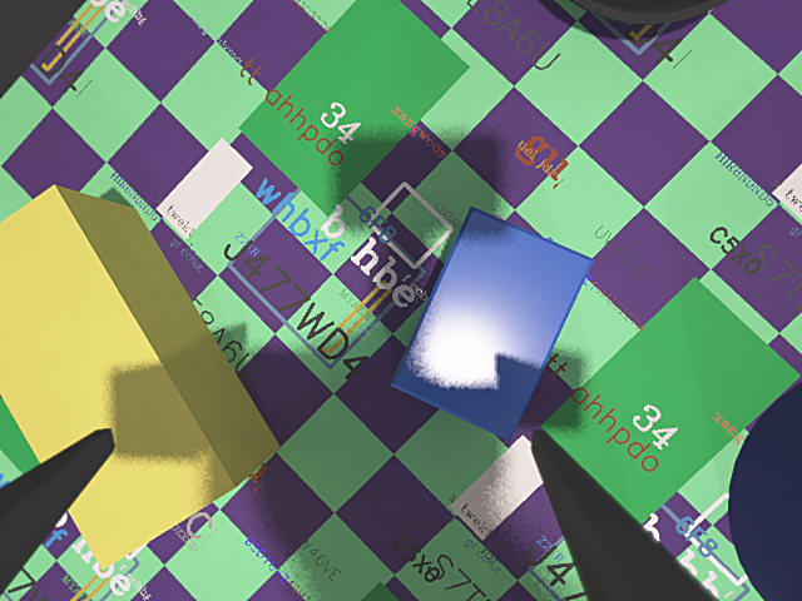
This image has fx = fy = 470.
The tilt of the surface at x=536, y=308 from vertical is 90 deg.
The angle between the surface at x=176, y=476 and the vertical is 90 deg.
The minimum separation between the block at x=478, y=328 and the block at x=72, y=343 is 5.6 cm.
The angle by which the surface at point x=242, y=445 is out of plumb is 0 deg.
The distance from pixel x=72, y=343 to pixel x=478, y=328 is 12.8 cm.
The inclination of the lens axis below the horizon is 85 deg.
